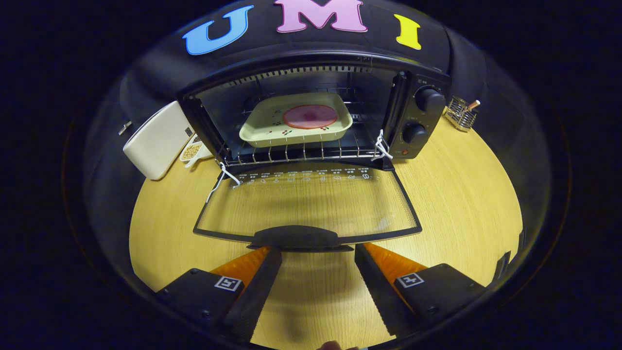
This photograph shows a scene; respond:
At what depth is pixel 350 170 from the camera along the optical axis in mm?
256

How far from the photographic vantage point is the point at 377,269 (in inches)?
3.51

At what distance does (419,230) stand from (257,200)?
25.0 centimetres

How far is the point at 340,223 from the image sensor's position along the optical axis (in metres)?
0.206

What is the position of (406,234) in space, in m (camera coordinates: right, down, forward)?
(0.126, 0.085, 0.184)

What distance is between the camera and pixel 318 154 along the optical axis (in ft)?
0.732

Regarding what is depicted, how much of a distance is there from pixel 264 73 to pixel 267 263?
0.659 feet

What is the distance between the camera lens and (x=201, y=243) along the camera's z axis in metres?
0.192

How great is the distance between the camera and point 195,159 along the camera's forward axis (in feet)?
0.937

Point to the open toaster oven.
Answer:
[311,116]

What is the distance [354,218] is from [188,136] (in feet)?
1.694

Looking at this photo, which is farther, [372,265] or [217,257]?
[217,257]

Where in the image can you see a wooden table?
(461, 195)

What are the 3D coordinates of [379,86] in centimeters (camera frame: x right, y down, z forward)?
(9.0, -15.6, 17.5)

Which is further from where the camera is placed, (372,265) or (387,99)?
(387,99)

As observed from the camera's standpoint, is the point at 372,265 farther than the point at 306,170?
No

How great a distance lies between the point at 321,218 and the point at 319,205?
0.075ft

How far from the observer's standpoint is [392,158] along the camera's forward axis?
217 mm

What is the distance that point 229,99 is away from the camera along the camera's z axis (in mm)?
217
